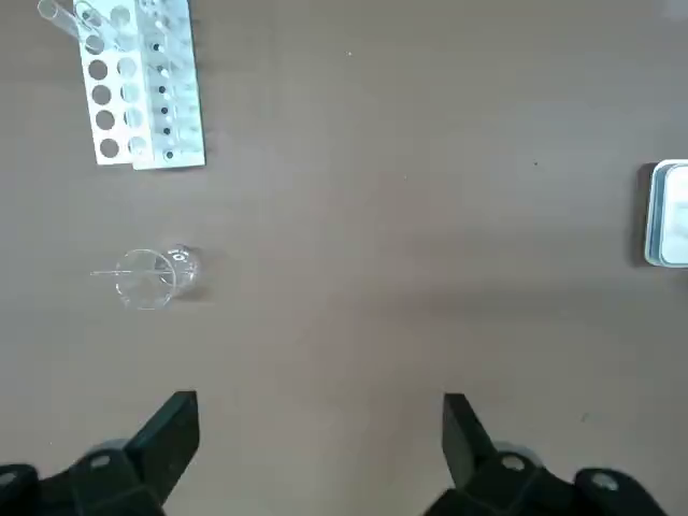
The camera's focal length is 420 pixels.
[request] Is the spot at pixel (643, 280) more distant from the camera than 0.3 m? (Y/N)
[reply] Y.
[request] Which sits closer to the camera, the spot at pixel (196, 482) or the spot at pixel (661, 217), in this frame? Reply in plain English.
[reply] Between the spot at pixel (196, 482) and the spot at pixel (661, 217), the one that comes first in depth is the spot at pixel (661, 217).
[request] Estimate depth: the spot at pixel (424, 55). Answer in metres. Reply in plain English.
[reply] The estimated depth of the spot at pixel (424, 55) from the camera is 0.568 m.
[request] how far between the spot at pixel (610, 382) and the spot at pixel (424, 55)
Answer in metres. Reply in plain English.
[reply] The Euclidean distance from the spot at pixel (610, 382) to the spot at pixel (424, 55) measures 0.558 m.
[request] Checking: how far is the spot at pixel (247, 18) from my camera right now, in metres? Reply in plain English.
[reply] In this image, the depth of the spot at pixel (247, 18) is roughly 0.562 m.
